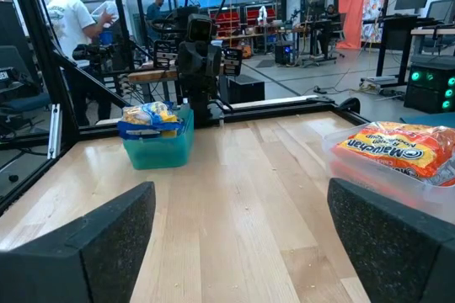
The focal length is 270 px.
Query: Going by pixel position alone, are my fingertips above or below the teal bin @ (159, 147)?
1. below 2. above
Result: 1
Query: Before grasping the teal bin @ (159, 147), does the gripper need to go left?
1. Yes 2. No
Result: 1
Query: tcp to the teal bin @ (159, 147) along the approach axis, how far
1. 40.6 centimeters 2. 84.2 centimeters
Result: 1
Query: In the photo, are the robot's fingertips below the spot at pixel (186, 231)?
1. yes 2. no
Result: 2
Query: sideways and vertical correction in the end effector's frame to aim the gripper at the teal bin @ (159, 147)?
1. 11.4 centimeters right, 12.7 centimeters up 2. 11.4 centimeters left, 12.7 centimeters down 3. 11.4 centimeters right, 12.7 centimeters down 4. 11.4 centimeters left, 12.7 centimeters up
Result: 2
